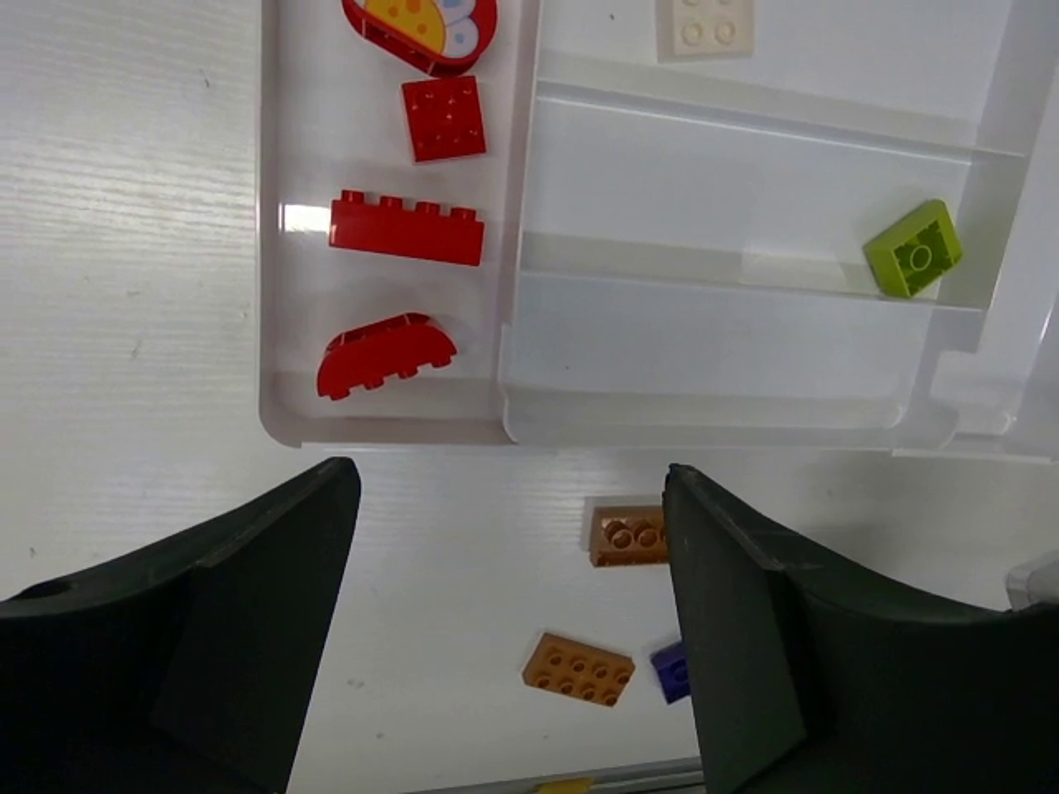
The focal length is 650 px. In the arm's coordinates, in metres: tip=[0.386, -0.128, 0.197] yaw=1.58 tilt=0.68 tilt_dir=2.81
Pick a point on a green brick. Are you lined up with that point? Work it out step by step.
Green brick: pixel (917, 248)
Spot straight below the gripper: (431, 360)
Offset right in the picture ≈ 0.262 m
Offset up in the picture ≈ 0.049 m
Picture right, in the arm's axes = (cos(yaw), sin(yaw)) = (cos(1.58), sin(1.58)) = (-0.009, 1.000)
Picture up, in the arm's axes = (-sin(yaw), cos(yaw)) = (-1.000, -0.009)
Move = offset right × picture right + offset up × picture up = 0.262 × (-0.009, 1.000) + 0.049 × (-1.000, -0.009) = (-0.051, 0.262) m
Goal = tip + move = (0.386, -0.128) + (-0.051, 0.262) = (0.335, 0.134) m
Length of the move = √((-0.051)² + 0.262²) = 0.267 m
Lined up (within 0.02 m)? 0.267 ≥ 0.02, so no
